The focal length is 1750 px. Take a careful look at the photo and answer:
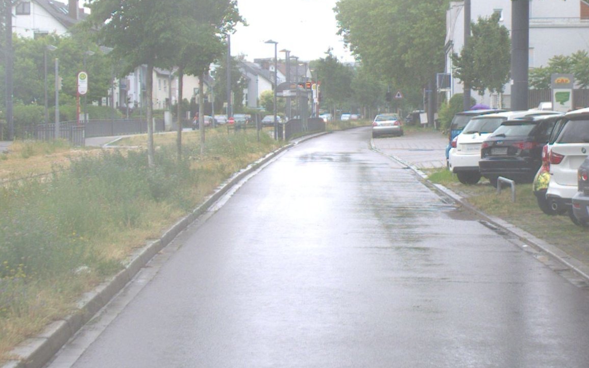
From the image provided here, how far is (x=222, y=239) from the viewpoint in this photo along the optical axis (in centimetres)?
2087

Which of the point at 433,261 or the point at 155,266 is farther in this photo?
the point at 433,261

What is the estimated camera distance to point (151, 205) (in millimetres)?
22908

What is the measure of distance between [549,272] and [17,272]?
601 cm

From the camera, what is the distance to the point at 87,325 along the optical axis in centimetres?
1208

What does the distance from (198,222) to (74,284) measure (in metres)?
9.41

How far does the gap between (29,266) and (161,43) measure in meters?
16.3

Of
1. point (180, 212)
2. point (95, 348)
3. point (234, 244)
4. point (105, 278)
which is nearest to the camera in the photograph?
point (95, 348)

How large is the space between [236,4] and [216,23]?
2.47 ft

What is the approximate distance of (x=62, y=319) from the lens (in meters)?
11.6

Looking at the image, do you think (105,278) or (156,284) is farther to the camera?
(156,284)

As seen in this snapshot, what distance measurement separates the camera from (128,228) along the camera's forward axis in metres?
19.4

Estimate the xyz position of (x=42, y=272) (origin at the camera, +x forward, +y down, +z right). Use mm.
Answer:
(13332, 666, -1917)

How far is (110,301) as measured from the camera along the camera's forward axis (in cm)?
1328

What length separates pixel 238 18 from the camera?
36.4 metres

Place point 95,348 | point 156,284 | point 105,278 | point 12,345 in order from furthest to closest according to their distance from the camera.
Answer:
point 156,284, point 105,278, point 95,348, point 12,345

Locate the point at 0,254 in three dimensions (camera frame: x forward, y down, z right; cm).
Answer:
(1344, 54, -225)

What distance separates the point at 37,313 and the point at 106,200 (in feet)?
36.4

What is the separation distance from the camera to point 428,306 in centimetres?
1410

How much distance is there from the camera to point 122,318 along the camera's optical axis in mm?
12887

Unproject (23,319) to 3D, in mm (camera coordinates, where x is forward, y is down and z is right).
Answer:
(11141, 852, -1716)

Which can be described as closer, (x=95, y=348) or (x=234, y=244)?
(x=95, y=348)

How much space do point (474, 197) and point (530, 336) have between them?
19.8 meters
